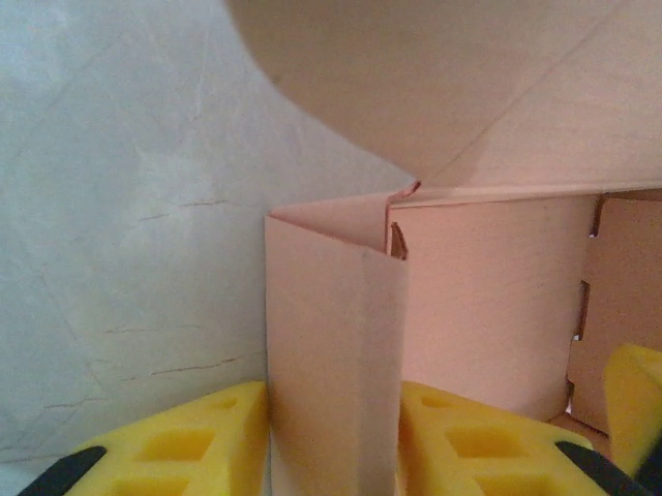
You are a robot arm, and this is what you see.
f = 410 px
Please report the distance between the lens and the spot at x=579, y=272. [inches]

6.7 inches

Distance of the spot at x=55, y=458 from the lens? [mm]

74 millimetres

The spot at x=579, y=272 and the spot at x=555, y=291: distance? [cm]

1.7 centimetres

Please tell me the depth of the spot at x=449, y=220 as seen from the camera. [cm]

12.1 centimetres

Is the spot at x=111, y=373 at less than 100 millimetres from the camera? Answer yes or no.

yes

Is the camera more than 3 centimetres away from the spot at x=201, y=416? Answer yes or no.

yes

